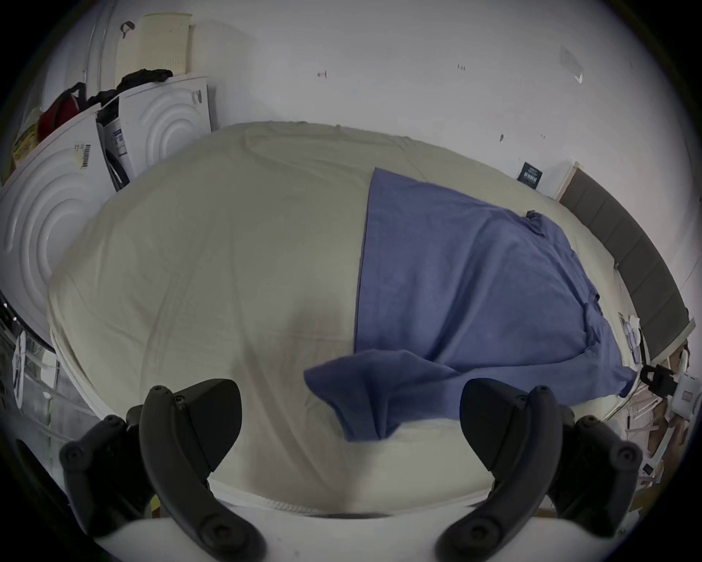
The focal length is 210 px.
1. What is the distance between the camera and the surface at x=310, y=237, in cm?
around 23.1 centimeters
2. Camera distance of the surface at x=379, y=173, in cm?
around 34.5 centimeters
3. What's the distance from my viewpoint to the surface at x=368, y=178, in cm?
around 33.1 centimeters
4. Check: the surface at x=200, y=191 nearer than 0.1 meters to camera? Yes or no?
no
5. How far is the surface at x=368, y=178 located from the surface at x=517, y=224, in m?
around 0.309 meters
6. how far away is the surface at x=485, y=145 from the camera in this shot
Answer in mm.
around 804 millimeters
